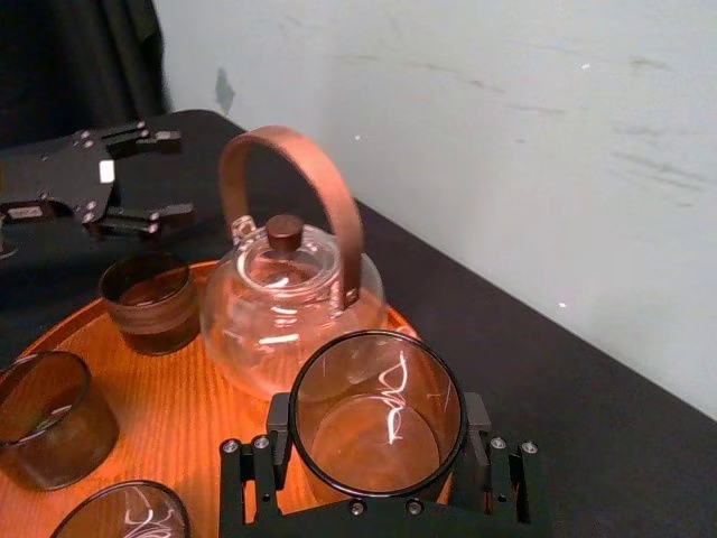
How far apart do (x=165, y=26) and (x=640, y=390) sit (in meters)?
0.956

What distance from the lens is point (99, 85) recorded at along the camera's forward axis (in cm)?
89.4

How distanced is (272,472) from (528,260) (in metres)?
0.331

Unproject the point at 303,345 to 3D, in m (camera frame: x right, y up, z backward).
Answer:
(-0.039, -0.047, -0.295)

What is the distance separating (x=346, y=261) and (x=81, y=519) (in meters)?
0.190

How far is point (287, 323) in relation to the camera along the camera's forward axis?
0.294m

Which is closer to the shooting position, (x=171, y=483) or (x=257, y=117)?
(x=171, y=483)

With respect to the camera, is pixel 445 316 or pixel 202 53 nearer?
pixel 445 316

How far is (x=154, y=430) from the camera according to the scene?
12.30 inches

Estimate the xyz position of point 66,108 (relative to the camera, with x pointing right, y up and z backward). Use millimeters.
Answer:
(-613, 349, -910)

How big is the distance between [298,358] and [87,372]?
0.133 meters

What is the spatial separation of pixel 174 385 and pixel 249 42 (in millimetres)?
505

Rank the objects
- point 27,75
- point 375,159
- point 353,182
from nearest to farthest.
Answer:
point 375,159, point 353,182, point 27,75

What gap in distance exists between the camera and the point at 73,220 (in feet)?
1.713

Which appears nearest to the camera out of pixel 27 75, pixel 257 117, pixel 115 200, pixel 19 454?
pixel 19 454

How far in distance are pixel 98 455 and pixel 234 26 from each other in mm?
596

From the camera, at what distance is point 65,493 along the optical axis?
0.277 metres

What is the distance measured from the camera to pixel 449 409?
17.7 centimetres

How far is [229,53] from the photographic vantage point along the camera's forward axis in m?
0.684

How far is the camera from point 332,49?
0.496 m

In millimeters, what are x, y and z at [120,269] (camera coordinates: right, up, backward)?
(-200, 5, -365)

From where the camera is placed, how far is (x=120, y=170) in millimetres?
622

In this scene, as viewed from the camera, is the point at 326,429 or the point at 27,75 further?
the point at 27,75
